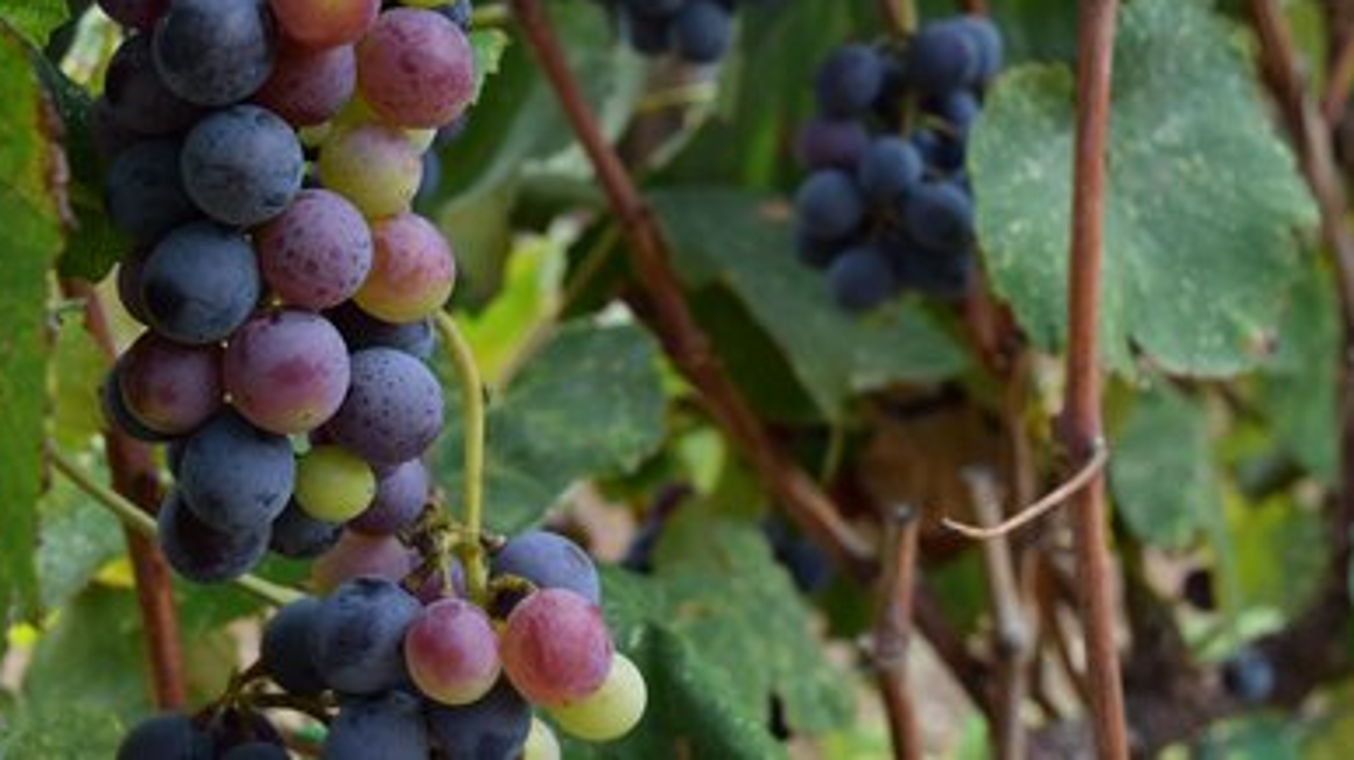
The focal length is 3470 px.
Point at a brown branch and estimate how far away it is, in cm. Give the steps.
Pixel: (141, 548)
Edges: (85, 281), (176, 705)
Size in pixels = √((176 - 85)² + (705 - 281)²) = 434 px
Real size ≈ 7.3 cm
Distance from the camera = focal length · real size / size in pixels = 3470 · 7.3 / 434 = 58.4 cm
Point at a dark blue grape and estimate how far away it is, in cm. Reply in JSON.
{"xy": [215, 43], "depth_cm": 40.7}
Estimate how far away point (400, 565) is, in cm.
46.8
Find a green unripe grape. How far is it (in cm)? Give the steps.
Pixel: (372, 169)
Edges: (323, 148), (418, 187)
Size in pixels = √((418 - 323)² + (187 - 148)²) = 103 px
Real size ≈ 1.3 cm
Distance from the camera = focal length · real size / size in pixels = 3470 · 1.3 / 103 = 43.8 cm
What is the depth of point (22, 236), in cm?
39.8
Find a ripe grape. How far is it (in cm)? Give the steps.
Pixel: (236, 474)
Edges: (204, 425), (271, 523)
Size in pixels = √((271 - 204)² + (523 - 425)²) = 119 px
Real size ≈ 1.4 cm
Distance from the camera = focal length · real size / size in pixels = 3470 · 1.4 / 119 = 40.8 cm
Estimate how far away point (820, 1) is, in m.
0.859
